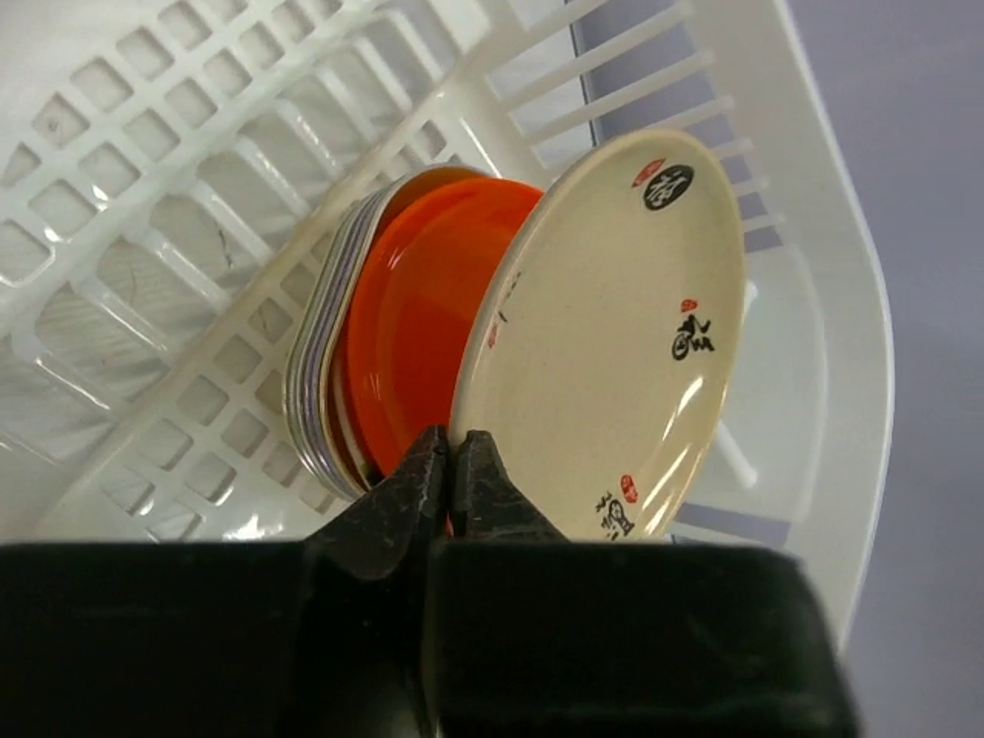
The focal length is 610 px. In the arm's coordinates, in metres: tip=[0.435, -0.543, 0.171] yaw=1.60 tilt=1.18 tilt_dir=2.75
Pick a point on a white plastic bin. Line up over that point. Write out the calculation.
White plastic bin: at (179, 131)
Spot straight below the gripper: (237, 445)
Offset right in the image: about -0.034 m
Offset up in the image: about 0.118 m
Image right, in the arm's axes = (cos(yaw), sin(yaw)) = (cos(1.60), sin(1.60)) = (-0.029, 1.000)
Image up, in the arm's axes = (-sin(yaw), cos(yaw)) = (-1.000, -0.029)
Move = offset right * image right + offset up * image up = -0.034 * (-0.029, 1.000) + 0.118 * (-1.000, -0.029) = (-0.117, -0.037) m
Target = tip + move = (0.435, -0.543) + (-0.117, -0.037) = (0.318, -0.580) m
Length of the move = sqrt((-0.117)^2 + (-0.037)^2) = 0.123 m
Lined up before moving (within 0.02 m)? 0.123 >= 0.02, so no
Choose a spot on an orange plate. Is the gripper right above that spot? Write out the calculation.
Orange plate: at (428, 269)
Spot straight below the gripper: (237, 445)
Offset right in the image: about 0.032 m
Offset up in the image: about 0.062 m
Image right, in the arm's axes = (cos(yaw), sin(yaw)) = (cos(1.60), sin(1.60)) = (-0.029, 1.000)
Image up, in the arm's axes = (-sin(yaw), cos(yaw)) = (-1.000, -0.029)
Move = offset right * image right + offset up * image up = 0.032 * (-0.029, 1.000) + 0.062 * (-1.000, -0.029) = (-0.063, 0.030) m
Target = tip + move = (0.435, -0.543) + (-0.063, 0.030) = (0.372, -0.513) m
Length of the move = sqrt((-0.063)^2 + 0.030^2) = 0.070 m
Lined up (within 0.02 m)? 0.070 >= 0.02, so no
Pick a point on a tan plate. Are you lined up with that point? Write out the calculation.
Tan plate: at (603, 345)
Spot straight below the gripper: (237, 445)
Offset right in the image: about 0.062 m
Offset up in the image: about 0.032 m
Image right, in the arm's axes = (cos(yaw), sin(yaw)) = (cos(1.60), sin(1.60)) = (-0.029, 1.000)
Image up, in the arm's axes = (-sin(yaw), cos(yaw)) = (-1.000, -0.029)
Move = offset right * image right + offset up * image up = 0.062 * (-0.029, 1.000) + 0.032 * (-1.000, -0.029) = (-0.034, 0.061) m
Target = tip + move = (0.435, -0.543) + (-0.034, 0.061) = (0.401, -0.482) m
Length of the move = sqrt((-0.034)^2 + 0.061^2) = 0.070 m
Lined up (within 0.02 m)? 0.070 >= 0.02, so no
